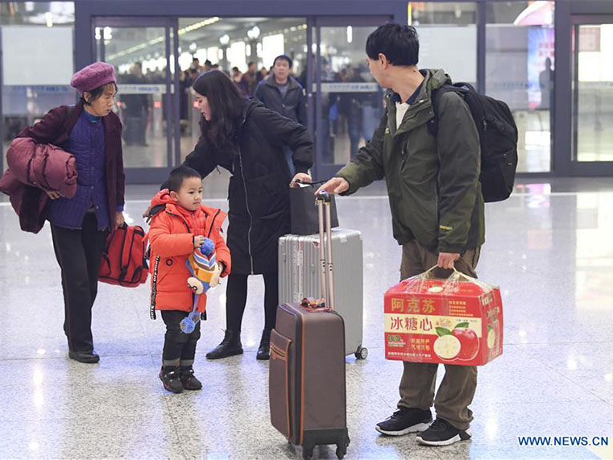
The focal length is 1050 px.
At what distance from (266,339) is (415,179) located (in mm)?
2084

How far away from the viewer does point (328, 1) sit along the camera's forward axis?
17.5 meters

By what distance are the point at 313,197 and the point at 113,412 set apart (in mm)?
1692

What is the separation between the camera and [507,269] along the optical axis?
9146mm

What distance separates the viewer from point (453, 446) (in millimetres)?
4593

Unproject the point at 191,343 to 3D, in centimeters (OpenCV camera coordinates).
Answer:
(-61, 60, 557)

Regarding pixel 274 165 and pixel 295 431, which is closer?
pixel 295 431

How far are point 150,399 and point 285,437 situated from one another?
1.07m

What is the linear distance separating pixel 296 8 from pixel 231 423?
44.0ft

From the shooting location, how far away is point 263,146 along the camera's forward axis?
6.18 meters

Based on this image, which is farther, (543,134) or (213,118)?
(543,134)

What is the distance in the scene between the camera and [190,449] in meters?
4.59

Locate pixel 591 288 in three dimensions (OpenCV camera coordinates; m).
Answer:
(2.25, 0.46, 8.27)

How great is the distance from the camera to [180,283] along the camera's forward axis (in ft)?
17.8

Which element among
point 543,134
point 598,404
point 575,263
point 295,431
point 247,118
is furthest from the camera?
point 543,134

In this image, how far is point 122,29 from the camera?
17379 mm

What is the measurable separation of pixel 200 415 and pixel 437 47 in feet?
45.9

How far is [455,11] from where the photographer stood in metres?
18.3

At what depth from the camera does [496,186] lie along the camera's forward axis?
4534mm

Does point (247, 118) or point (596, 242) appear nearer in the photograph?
point (247, 118)

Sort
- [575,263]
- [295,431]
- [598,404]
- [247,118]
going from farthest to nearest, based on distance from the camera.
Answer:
[575,263], [247,118], [598,404], [295,431]

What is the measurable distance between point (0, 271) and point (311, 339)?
5582mm

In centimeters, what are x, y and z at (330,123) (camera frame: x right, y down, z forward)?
(42, -184, 1816)
